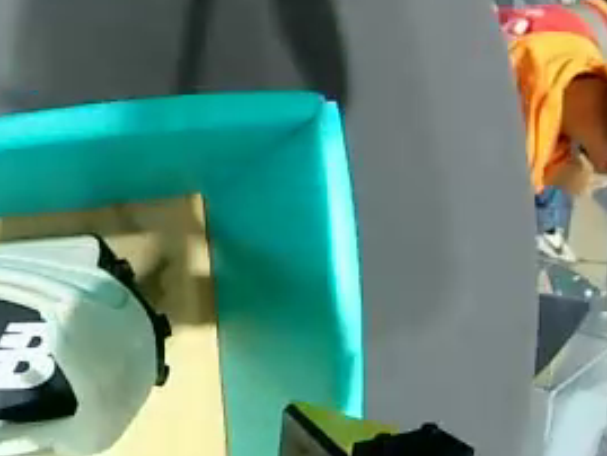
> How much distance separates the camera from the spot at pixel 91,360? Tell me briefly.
I'd estimate 12.3 cm.
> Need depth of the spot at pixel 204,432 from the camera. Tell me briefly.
25.3 cm from the camera.
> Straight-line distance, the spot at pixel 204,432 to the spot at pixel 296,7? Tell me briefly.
Looks like 26.1 cm.
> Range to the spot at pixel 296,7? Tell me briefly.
Estimated at 28.2 cm.
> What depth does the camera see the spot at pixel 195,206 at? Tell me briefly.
I'd say 24.7 cm.
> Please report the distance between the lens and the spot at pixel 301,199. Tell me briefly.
Somewhere near 14.6 cm.
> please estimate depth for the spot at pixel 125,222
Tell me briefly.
I'd say 23.1 cm.
